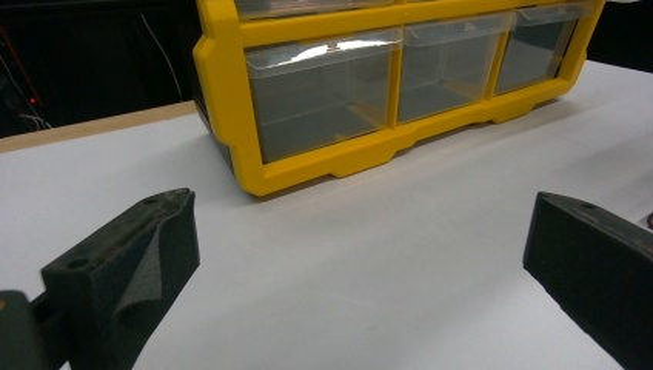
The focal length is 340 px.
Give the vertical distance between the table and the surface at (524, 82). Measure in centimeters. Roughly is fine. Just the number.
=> 3
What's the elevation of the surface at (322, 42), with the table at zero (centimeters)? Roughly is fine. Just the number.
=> 11
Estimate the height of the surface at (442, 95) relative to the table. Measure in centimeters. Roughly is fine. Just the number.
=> 4
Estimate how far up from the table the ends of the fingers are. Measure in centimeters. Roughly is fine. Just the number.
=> 8
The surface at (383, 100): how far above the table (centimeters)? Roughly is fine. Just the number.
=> 5
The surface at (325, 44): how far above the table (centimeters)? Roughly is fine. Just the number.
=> 10
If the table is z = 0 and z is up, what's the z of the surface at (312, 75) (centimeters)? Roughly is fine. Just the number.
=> 8
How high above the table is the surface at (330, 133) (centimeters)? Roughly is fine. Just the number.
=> 3
